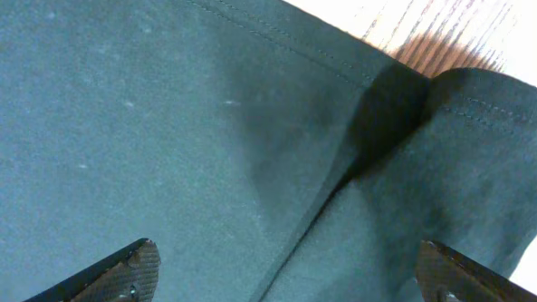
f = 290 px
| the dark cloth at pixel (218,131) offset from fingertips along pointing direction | 7.9 centimeters |
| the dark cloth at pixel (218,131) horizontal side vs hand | Left |
